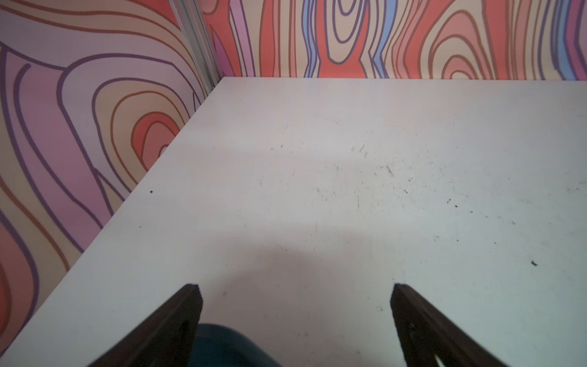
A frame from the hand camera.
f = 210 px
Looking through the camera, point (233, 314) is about 6in away.
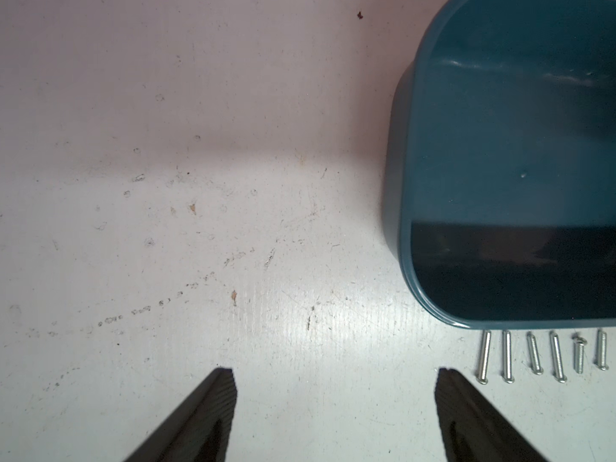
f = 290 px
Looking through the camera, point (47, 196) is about 7in away.
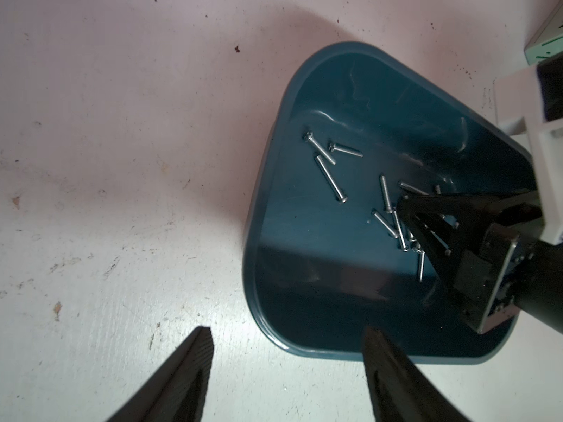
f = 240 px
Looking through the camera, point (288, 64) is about 7in away.
